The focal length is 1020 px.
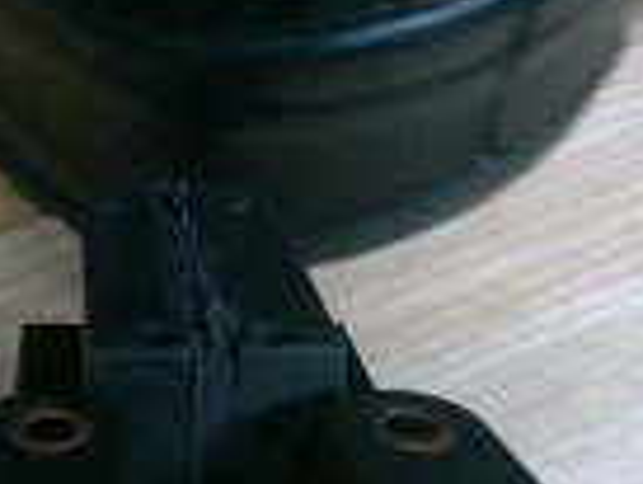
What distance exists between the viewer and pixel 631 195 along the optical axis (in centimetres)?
15.4

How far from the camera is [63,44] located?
0.092 metres

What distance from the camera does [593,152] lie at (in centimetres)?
15.6

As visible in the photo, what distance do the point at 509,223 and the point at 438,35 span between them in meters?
0.060

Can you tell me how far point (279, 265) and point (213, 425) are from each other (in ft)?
0.050

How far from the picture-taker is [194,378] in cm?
7.8

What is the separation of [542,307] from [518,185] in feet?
0.058

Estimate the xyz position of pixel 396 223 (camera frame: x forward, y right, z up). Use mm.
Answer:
(99, 6, 2)

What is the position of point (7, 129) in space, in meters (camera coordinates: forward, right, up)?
(0.105, -0.033, 0.012)

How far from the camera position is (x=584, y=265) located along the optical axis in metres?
0.149

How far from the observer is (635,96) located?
0.526 ft

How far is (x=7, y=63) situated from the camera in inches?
3.98

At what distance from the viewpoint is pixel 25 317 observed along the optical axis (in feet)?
0.428

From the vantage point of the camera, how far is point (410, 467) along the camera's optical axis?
73mm

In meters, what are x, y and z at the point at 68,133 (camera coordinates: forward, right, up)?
(0.090, -0.023, 0.010)

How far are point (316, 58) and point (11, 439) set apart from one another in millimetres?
42
